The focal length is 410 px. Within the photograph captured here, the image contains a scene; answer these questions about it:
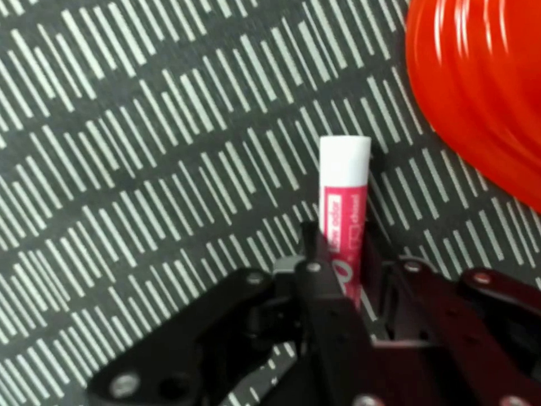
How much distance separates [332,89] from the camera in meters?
0.158

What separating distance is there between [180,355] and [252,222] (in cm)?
8.4

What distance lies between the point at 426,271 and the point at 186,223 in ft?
0.305

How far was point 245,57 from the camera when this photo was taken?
0.510ft

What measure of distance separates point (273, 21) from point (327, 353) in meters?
0.120

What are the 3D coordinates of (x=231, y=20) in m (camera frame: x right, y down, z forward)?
(-0.014, -0.067, 0.153)

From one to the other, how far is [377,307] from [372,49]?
9.4 centimetres

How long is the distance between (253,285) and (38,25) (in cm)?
12.5

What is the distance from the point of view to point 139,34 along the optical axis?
153 millimetres

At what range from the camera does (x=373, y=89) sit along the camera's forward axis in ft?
0.520

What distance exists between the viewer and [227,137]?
16.2cm

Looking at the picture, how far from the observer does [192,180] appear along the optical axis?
165 millimetres

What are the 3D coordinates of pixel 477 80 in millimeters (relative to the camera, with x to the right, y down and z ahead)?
(72, -43, 146)

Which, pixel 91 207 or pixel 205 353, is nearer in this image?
pixel 205 353

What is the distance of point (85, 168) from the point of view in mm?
163

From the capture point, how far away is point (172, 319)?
10.2 cm

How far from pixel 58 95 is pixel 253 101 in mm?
75

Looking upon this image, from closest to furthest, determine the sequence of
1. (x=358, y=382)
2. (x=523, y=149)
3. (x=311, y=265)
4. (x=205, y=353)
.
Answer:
(x=358, y=382) → (x=205, y=353) → (x=311, y=265) → (x=523, y=149)

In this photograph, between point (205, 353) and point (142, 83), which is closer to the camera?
point (205, 353)

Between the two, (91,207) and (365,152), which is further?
(91,207)

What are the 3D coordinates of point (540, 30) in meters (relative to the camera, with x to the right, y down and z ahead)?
(0.089, -0.057, 0.138)

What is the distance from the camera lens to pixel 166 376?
0.275 feet

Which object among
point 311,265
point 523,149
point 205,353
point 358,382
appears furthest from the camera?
point 523,149
